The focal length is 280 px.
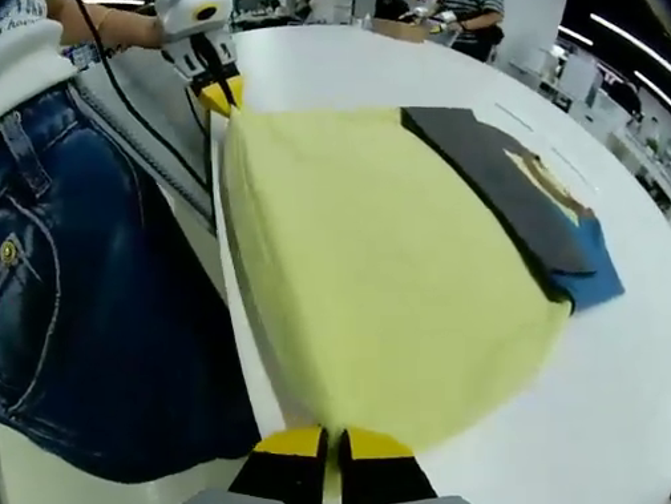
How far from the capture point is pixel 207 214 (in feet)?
0.768

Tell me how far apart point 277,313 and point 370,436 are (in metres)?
0.089

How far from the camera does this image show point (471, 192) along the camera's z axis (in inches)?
9.98

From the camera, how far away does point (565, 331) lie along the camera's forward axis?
16.3cm

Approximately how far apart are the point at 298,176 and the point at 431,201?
0.386 ft

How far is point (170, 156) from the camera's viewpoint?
21.3 cm

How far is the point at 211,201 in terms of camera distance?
242mm

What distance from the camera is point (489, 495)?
0.312ft

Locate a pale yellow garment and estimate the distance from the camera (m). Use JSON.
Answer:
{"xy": [380, 261], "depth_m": 0.187}

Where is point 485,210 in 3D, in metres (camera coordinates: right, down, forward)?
(0.140, -0.043, 0.238)

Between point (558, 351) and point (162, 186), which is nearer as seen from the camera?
point (558, 351)

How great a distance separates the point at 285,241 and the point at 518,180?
0.916 ft

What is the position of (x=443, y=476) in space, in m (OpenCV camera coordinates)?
(0.059, 0.115, 0.105)

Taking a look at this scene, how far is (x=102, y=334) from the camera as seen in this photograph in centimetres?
12.0

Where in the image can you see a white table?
(634, 354)

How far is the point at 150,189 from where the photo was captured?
195mm

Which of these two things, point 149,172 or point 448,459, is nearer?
point 448,459

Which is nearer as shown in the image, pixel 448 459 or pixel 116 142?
pixel 448 459

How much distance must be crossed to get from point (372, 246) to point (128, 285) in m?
0.171
